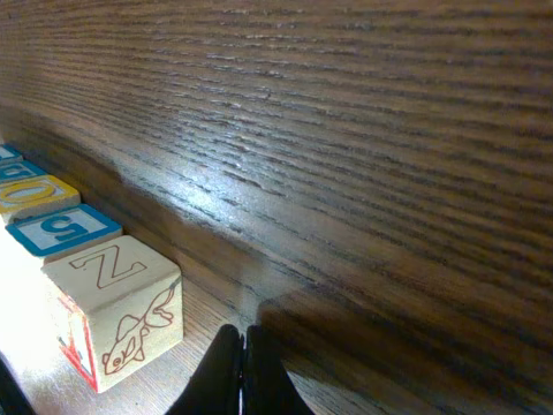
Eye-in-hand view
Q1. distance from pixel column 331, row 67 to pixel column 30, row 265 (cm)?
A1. 10 cm.

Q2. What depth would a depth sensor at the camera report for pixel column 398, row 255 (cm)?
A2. 7 cm.

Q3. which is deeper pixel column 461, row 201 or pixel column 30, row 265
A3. Pixel column 30, row 265.

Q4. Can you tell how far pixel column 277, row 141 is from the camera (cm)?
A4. 8 cm.

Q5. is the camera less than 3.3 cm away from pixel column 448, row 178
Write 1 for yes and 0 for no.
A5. 0

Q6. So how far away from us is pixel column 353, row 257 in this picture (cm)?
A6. 7 cm.

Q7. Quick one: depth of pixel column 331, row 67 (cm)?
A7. 6 cm.

